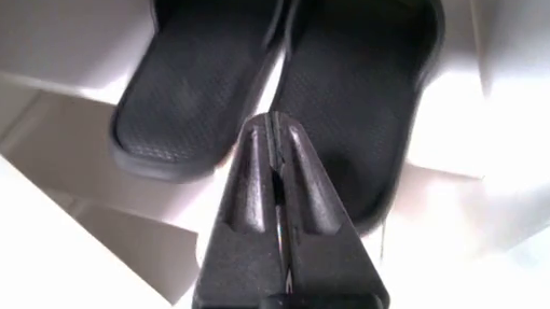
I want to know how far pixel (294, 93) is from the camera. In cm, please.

23.0

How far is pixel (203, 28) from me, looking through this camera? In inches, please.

9.7

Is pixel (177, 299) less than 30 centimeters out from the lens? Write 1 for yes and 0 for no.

0

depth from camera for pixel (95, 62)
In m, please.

0.242

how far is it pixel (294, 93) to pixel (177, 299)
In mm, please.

496

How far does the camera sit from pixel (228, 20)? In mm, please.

248

